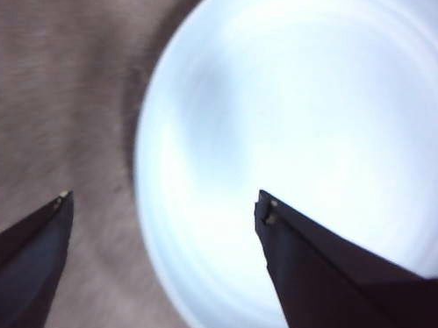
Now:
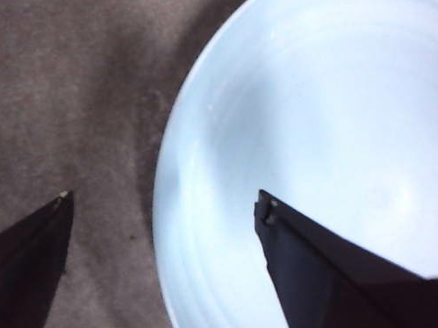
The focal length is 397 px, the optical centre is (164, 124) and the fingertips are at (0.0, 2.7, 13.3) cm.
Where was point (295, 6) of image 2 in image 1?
out of view
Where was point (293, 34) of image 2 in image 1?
[250, 22]
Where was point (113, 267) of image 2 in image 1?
[100, 215]
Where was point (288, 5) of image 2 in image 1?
out of view
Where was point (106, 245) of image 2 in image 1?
[94, 196]
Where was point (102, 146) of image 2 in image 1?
[92, 111]
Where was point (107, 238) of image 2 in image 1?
[95, 190]
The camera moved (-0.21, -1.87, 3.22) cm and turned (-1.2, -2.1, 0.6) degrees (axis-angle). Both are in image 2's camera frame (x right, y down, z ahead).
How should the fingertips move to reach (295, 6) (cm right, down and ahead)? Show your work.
In image 1: out of view, so can't triangulate
Depth ≈ 16.0 cm
Right of the camera = (x - centre x) · depth / focal length = (295 - 164) · 16.0 / 397 = 5.3 cm
Down from the camera = (y - centre y) · depth / focal length = (6 - 124) · 16.0 / 397 = -4.8 cm
Offset = (right, down, depth) - fingertips = (5.3, -4.8, 16.0) - (0.0, 2.7, 13.3) = (5.3, -7.5, 2.7) cm
Between the fingers? no
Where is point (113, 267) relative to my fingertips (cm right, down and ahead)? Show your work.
In image 1: (100, 215)
Lens distortion: small
Without the rotation = (100, 215) rotated by (1.2, 2.1, -0.6) degrees = (116, 206)
Disparity in y = 206 - 267 = -61 px
Pixels from centre = 206 - 124 = 82 px
Depth = (focal length · move down - pixels from centre · move ahead) / disparity = (397 · (-1.87) - 82 · 3.22) / (-61) = (-742.39 - 264.04) / (-61) = -1006.43 / (-61) = 16.5 cm
Right of the camera = (x - centre x) · depth / focal length = (113 - 164) · 16.5 / 397 = -2.1 cm
Down from the camera = (y - centre y) · depth / focal length = (267 - 124) · 16.5 / 397 = 5.9 cm
Offset = (right, down, depth) - fingertips = (-2.1, 5.9, 16.5) - (0.0, 2.7, 13.3) = (-2.1, 3.2, 3.2) cm
Between the fingers? no
